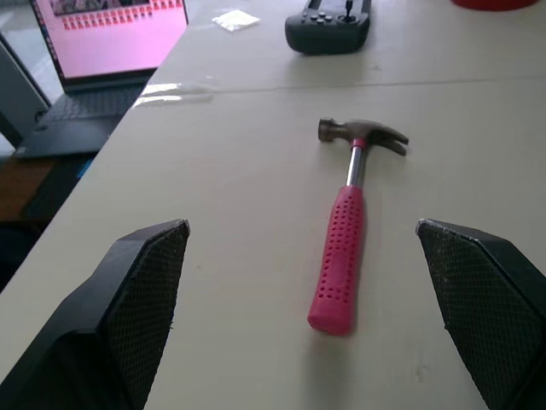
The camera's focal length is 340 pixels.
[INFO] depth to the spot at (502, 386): 2.6 in
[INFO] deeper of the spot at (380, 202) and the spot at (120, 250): The spot at (380, 202)
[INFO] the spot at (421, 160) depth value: 9.9 in
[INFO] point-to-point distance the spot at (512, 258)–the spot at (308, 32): 14.4 in
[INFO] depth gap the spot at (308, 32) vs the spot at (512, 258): 12.0 in
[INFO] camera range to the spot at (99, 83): 33.9 in
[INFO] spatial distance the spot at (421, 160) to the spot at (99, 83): 34.4 in
